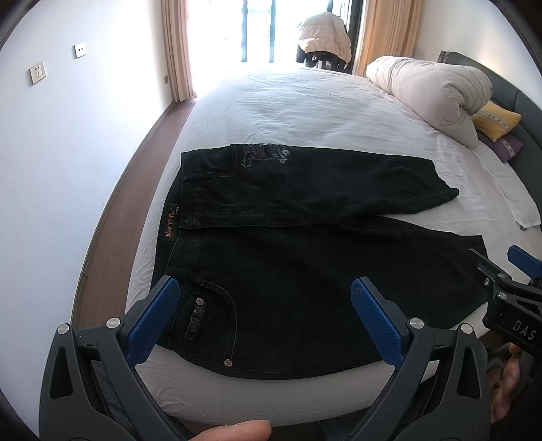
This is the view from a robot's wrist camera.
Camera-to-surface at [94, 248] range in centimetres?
112.9 cm

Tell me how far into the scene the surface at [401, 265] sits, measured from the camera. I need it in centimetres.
29.1 cm

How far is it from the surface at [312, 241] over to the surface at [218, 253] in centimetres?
14.0 cm

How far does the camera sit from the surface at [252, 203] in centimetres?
34.0 cm

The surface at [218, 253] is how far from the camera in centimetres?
28.4 cm

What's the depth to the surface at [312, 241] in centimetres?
31.2 cm

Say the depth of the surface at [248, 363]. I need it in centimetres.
20.3 cm

